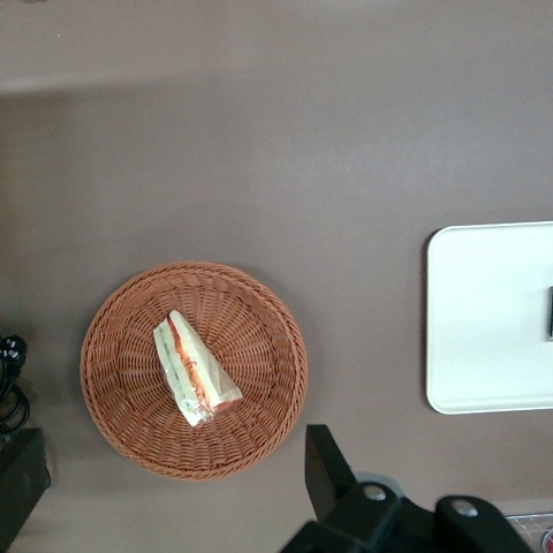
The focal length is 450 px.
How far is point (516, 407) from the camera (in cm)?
63.3
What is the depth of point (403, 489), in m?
0.652
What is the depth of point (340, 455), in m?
0.125
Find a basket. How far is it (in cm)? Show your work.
Pixel: (127, 399)
Edges: (80, 370), (307, 370)
Apparent size = 307 - 80 = 227 px
Physical size ~ 29.1 cm
Depth = focal length * physical size / apparent size = 450 * 29.1 / 227 = 57.7 cm
